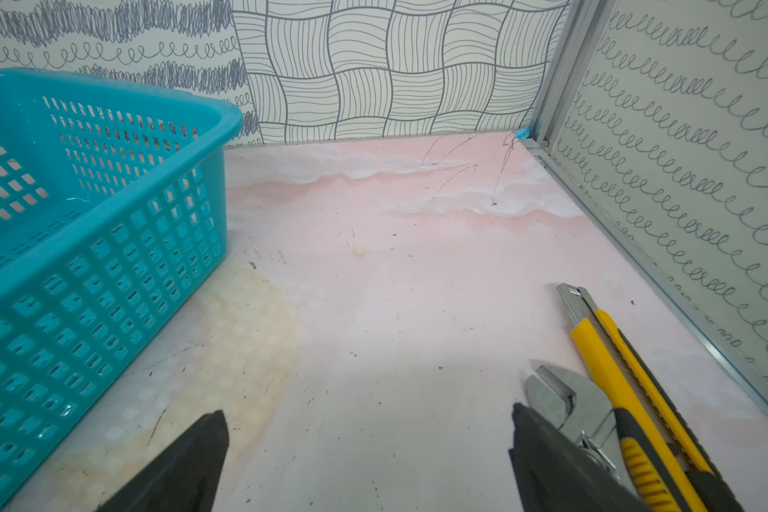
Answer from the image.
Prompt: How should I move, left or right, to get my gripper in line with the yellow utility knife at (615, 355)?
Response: Right.

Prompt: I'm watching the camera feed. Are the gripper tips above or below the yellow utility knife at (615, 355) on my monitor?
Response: Below.

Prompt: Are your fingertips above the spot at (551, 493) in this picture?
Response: Yes.

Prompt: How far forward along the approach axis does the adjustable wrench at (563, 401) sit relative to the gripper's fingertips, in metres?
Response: Approximately 0.057 m.

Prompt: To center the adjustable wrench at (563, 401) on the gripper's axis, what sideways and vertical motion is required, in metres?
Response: Right by 0.112 m; down by 0.059 m.

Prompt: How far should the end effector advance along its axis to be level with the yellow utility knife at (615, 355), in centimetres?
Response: Approximately 7.7 cm.

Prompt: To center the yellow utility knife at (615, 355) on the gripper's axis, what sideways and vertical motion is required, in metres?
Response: Right by 0.151 m; down by 0.046 m.

